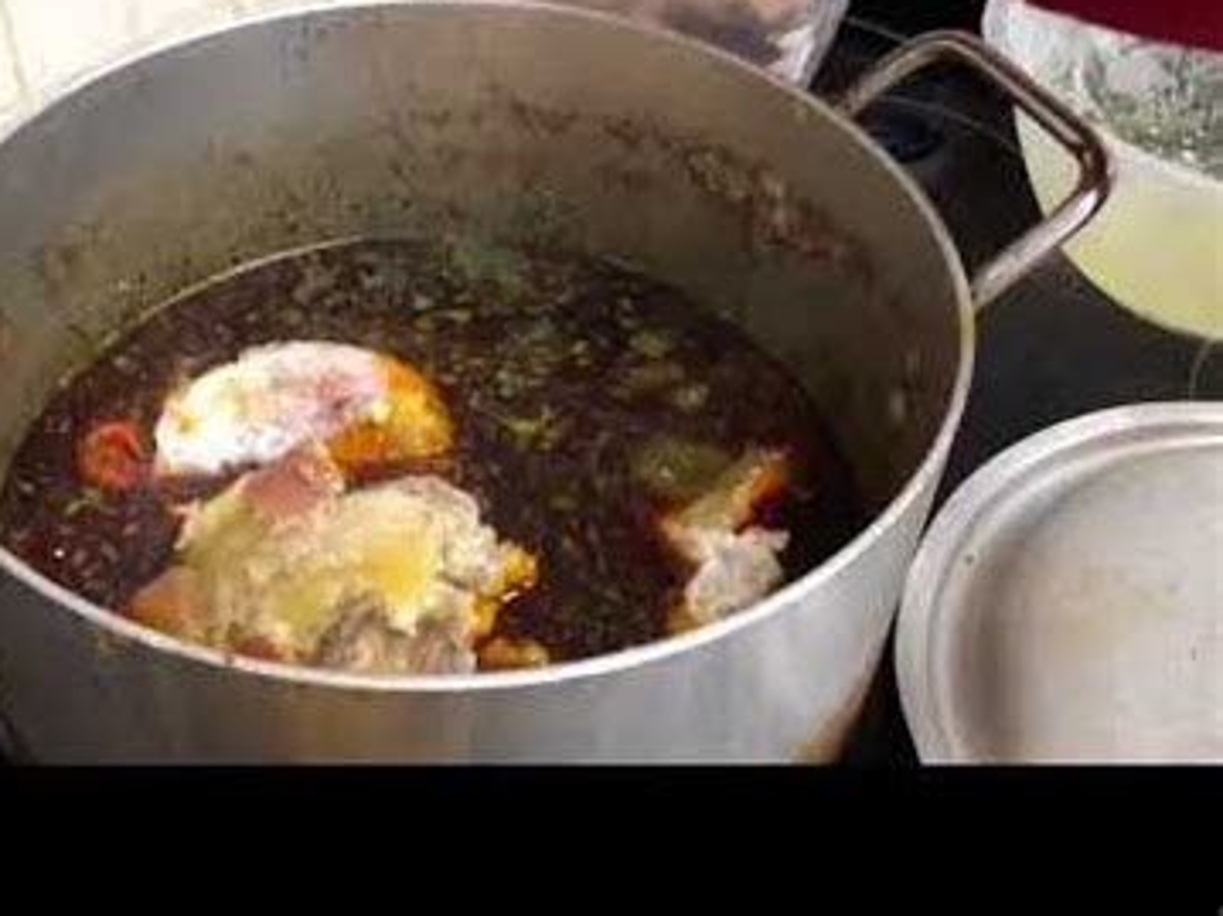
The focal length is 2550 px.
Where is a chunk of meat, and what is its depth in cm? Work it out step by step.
Position in the image: (335, 570)
Opposite edges: (141, 590), (533, 573)
Span in pixels = sqrt((533 - 141)**2 + (590 - 573)**2) = 392 px
True span ~ 12.2 cm
Depth = focal length * true span / span in pixels = 2550 * 12.2 / 392 = 79.4 cm
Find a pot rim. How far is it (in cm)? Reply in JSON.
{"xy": [488, 679], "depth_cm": 64.2}
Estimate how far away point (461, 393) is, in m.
0.89
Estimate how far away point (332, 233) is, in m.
0.93
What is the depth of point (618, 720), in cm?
65.5
